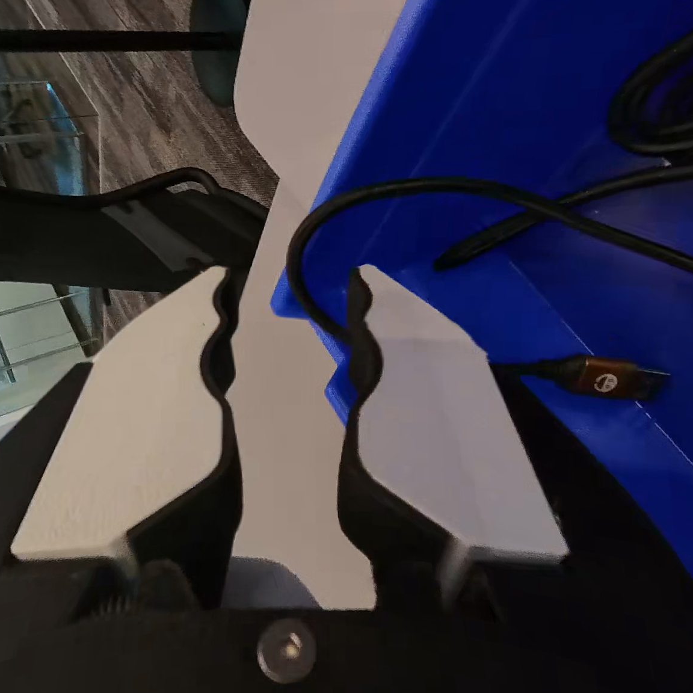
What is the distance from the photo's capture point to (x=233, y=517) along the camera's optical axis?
0.076m

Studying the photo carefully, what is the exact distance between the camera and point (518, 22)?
102 millimetres

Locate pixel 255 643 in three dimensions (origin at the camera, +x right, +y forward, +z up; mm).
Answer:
(-10, 51, -30)

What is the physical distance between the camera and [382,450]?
3.04 inches

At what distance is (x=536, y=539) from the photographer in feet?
0.224

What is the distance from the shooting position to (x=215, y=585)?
158 mm

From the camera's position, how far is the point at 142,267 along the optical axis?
2.563 ft

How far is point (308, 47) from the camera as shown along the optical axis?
9.73 inches

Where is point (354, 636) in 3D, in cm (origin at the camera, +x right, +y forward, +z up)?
(0.0, 5.2, -2.9)

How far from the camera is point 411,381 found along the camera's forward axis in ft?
0.295

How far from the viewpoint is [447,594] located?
0.226 feet

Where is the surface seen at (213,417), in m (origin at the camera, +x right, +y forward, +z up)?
(-0.023, 0.079, -0.011)
